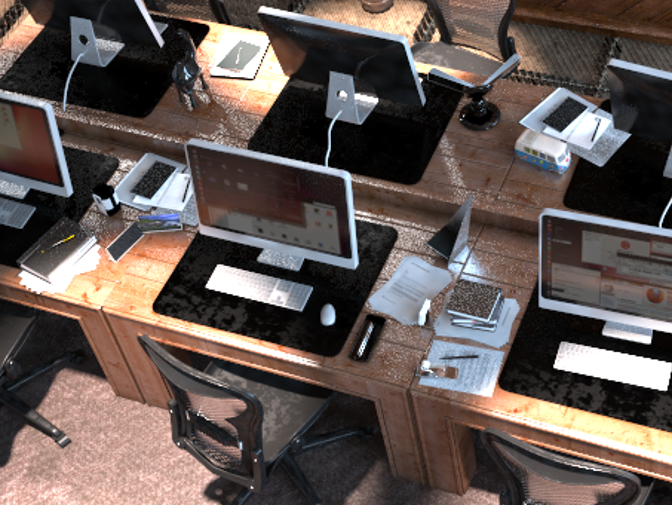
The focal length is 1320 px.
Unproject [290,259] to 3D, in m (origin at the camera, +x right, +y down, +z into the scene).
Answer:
(-0.19, 0.02, 5.61)

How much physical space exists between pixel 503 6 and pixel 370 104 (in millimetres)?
833

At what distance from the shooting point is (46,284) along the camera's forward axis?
5.75 metres

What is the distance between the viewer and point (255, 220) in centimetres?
548

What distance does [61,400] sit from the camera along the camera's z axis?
6.28 meters

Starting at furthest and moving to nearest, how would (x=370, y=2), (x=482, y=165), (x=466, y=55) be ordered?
(x=370, y=2), (x=466, y=55), (x=482, y=165)

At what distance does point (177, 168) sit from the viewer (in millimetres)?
6049

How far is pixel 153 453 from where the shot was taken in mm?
6016

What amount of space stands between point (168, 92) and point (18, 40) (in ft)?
3.12

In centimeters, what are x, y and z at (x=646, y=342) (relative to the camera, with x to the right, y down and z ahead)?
(120, 35, 505)

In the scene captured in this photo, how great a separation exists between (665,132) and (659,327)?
3.09 feet

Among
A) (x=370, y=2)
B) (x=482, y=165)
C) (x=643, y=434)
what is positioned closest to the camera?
(x=643, y=434)

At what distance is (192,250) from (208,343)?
0.46 metres

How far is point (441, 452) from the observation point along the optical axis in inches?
212

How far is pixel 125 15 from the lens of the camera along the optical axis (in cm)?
630

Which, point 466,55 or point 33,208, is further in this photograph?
point 466,55

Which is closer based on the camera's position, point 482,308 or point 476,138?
point 482,308

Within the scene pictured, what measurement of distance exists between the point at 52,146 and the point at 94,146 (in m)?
0.50

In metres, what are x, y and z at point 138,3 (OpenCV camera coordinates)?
(-0.91, -1.16, 6.22)

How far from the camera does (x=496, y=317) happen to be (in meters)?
5.19

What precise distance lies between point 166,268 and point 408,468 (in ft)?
4.34

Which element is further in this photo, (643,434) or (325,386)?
(325,386)

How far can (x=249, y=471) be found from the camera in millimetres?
5341
